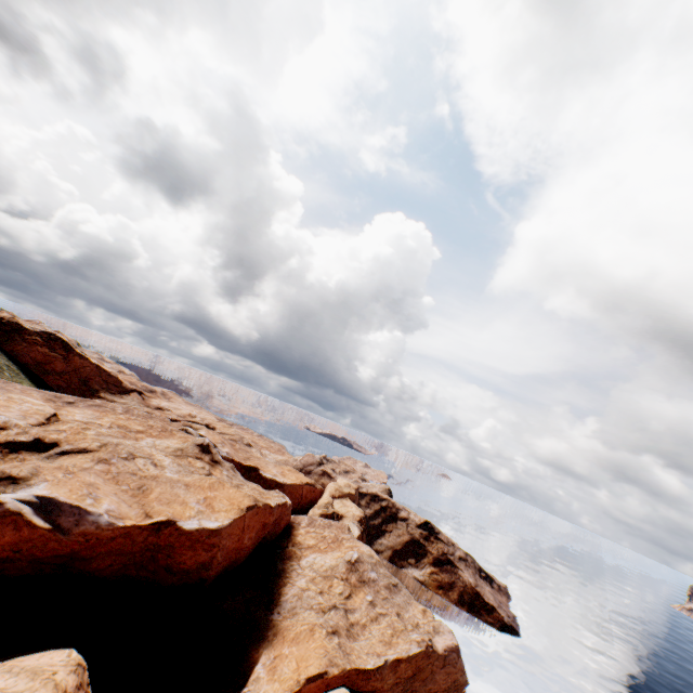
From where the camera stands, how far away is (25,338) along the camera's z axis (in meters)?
56.7

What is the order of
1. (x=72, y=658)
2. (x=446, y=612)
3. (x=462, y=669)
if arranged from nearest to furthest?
1. (x=72, y=658)
2. (x=462, y=669)
3. (x=446, y=612)

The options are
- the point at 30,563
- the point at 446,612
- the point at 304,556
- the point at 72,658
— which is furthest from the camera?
the point at 446,612

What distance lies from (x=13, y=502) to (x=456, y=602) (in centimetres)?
6690

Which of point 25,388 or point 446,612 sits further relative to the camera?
point 446,612

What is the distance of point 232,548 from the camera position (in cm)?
3466

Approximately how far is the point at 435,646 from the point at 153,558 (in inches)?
1079

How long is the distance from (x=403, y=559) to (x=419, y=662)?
39.5 meters

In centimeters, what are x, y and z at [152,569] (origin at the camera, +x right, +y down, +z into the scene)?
(-1677, 1920, 2989)

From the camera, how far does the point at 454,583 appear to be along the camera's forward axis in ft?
208

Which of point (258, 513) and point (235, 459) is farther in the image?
point (235, 459)

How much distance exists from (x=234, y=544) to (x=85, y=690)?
1565 cm

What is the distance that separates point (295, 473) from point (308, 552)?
79.9 feet

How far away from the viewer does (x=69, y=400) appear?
49.2m

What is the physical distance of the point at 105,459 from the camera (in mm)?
33062

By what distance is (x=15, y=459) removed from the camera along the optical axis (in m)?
29.3

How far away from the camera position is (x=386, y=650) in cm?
3148

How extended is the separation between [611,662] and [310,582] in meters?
65.7

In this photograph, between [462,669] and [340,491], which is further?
[340,491]

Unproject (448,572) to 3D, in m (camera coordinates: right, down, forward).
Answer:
(19.20, 42.35, 65.00)

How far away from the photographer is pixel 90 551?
2505cm

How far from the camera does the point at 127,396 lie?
6938 cm

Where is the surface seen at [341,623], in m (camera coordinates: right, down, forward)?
(-0.47, 26.87, 33.66)
